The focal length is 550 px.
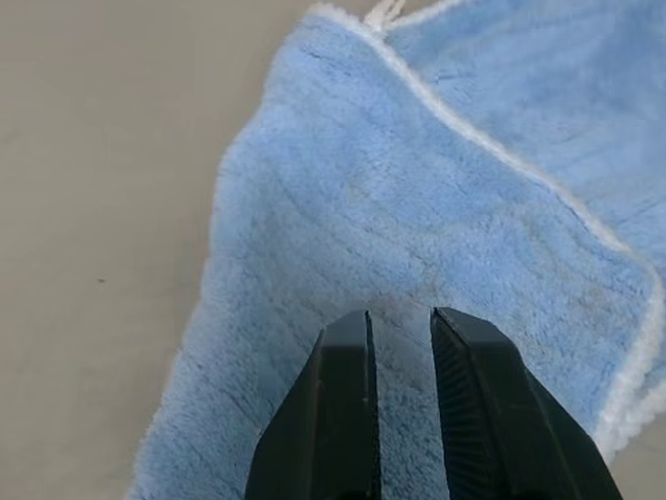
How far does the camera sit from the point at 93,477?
103 mm

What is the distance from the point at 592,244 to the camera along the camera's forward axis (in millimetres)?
123

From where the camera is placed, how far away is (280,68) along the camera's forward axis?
0.148 metres

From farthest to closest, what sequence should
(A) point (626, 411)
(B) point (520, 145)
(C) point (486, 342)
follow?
1. (B) point (520, 145)
2. (A) point (626, 411)
3. (C) point (486, 342)

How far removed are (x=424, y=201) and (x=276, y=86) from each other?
4.9 cm

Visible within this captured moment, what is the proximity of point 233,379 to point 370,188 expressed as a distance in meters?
0.058

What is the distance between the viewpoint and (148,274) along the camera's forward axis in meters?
0.126

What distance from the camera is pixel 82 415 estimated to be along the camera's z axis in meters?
0.111

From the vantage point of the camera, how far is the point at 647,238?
139 mm

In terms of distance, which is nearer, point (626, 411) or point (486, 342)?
point (486, 342)

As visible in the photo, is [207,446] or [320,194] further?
[320,194]

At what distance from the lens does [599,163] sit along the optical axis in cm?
15.4

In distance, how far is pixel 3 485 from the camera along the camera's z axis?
107mm

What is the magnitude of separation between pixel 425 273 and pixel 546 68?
0.080 m

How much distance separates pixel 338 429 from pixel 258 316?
4.8 cm

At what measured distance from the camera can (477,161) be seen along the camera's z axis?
0.450 ft

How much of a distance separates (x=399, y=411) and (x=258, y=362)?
28 millimetres

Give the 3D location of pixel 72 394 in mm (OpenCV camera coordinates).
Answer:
(-55, 31, 113)

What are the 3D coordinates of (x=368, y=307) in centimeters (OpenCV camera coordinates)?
(0.8, 1.3, 11.6)

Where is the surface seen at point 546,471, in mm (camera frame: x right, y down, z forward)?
(24, 25, 59)

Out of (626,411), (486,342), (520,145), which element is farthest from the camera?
(520,145)

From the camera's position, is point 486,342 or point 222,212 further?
point 222,212
